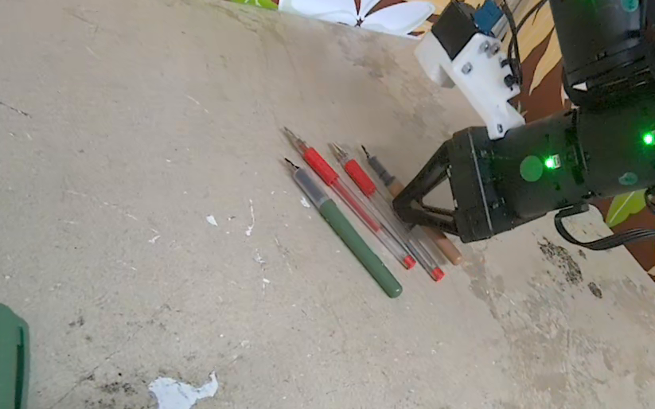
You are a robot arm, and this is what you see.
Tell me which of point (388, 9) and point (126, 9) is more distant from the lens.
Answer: point (388, 9)
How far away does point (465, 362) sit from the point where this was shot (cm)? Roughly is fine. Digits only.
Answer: 35
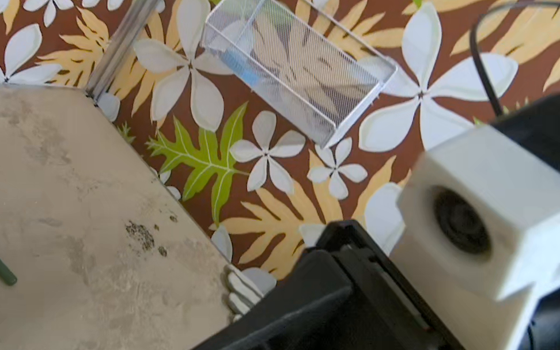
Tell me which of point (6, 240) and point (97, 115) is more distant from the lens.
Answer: point (97, 115)
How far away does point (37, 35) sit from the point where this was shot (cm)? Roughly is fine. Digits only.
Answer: 60
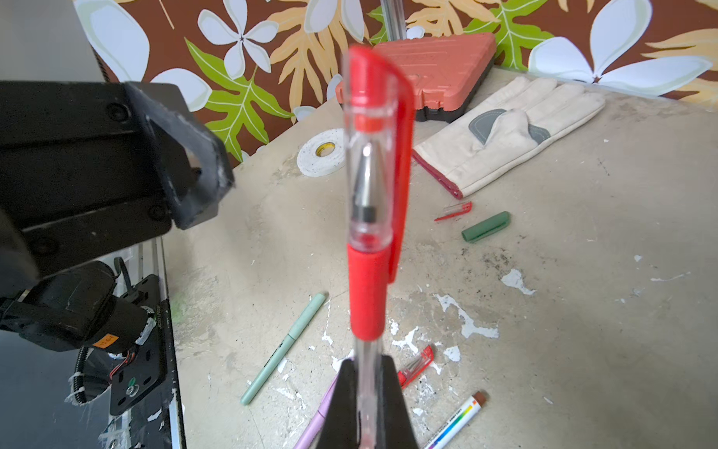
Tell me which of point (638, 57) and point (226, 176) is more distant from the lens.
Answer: point (638, 57)
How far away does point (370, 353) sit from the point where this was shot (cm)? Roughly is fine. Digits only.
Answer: 8
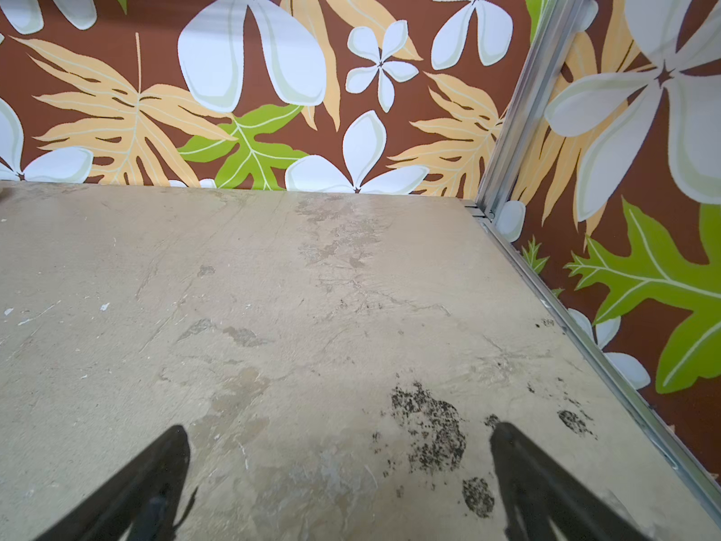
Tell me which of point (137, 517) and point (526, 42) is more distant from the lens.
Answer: point (526, 42)
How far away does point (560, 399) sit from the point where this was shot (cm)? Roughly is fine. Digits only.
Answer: 24
